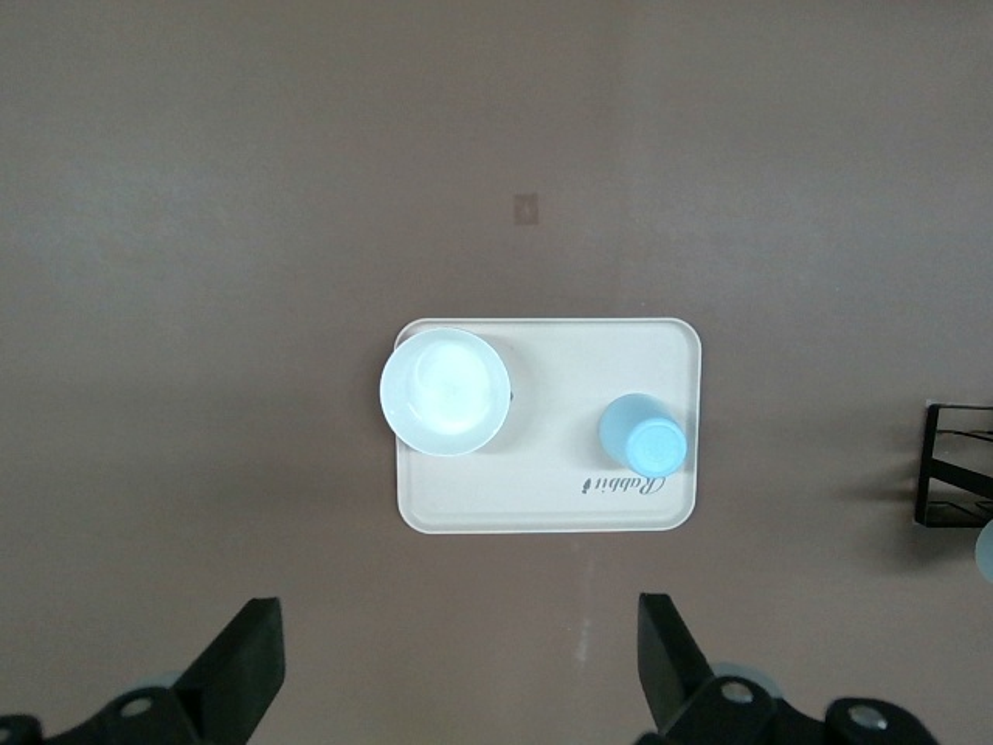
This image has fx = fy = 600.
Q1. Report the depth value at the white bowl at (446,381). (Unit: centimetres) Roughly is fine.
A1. 58 centimetres

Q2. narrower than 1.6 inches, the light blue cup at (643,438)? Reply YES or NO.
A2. NO

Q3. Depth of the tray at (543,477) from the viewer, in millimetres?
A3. 618 millimetres

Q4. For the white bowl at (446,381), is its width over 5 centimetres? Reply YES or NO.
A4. YES

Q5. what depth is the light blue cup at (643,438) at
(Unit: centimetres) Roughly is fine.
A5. 53 centimetres

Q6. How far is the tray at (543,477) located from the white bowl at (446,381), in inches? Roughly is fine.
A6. 6 inches

